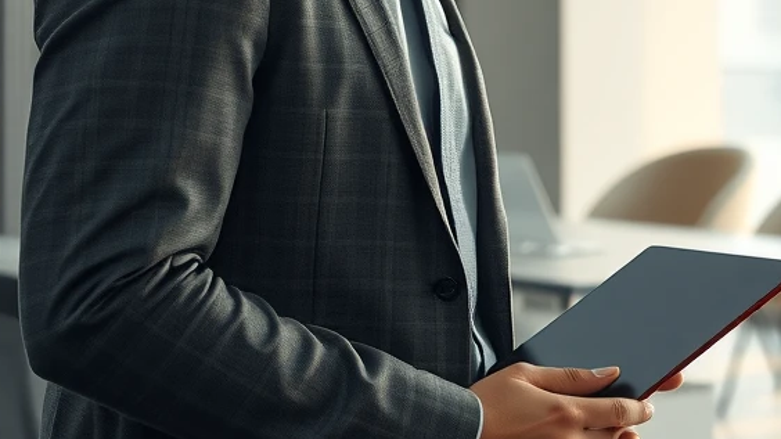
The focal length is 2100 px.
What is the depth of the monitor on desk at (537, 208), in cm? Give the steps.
Opposite edges: (524, 153), (524, 255)
Real span ≈ 25.5 cm
Span in the image = 255 - 153 = 102 px
Distance = focal length * real span / span in the image = 2100 * 25.5 / 102 = 525.0 cm
